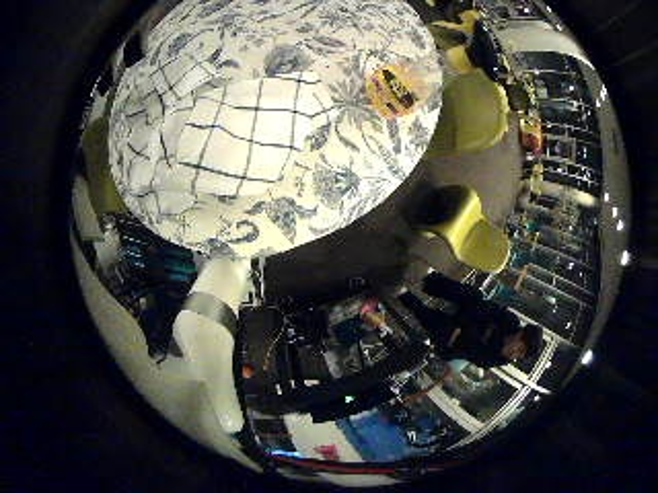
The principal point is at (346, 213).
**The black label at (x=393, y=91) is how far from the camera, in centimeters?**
Around 21 cm.

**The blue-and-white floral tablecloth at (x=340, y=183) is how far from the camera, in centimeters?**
Around 28 cm.

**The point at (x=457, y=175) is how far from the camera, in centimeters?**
Around 168 cm.

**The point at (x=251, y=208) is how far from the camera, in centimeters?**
Around 23 cm.

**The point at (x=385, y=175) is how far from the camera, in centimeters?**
Around 31 cm.

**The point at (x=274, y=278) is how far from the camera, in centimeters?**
Around 110 cm.

